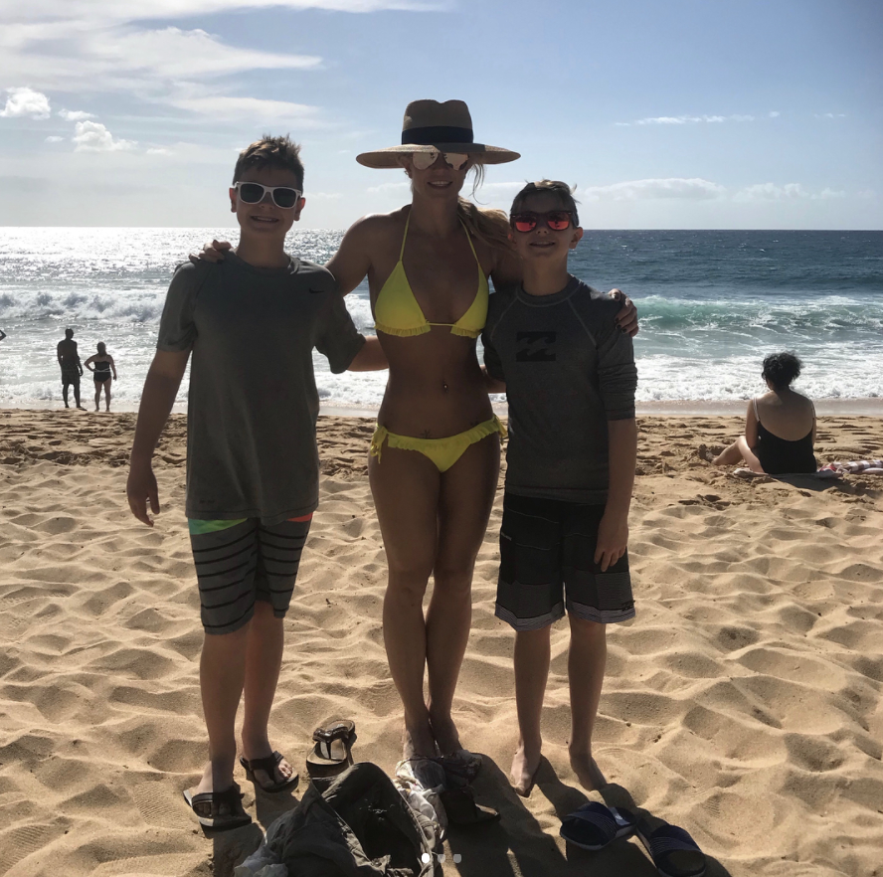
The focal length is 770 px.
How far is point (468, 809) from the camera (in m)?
2.291
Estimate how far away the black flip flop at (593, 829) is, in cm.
219.1
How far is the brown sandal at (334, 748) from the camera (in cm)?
261.5
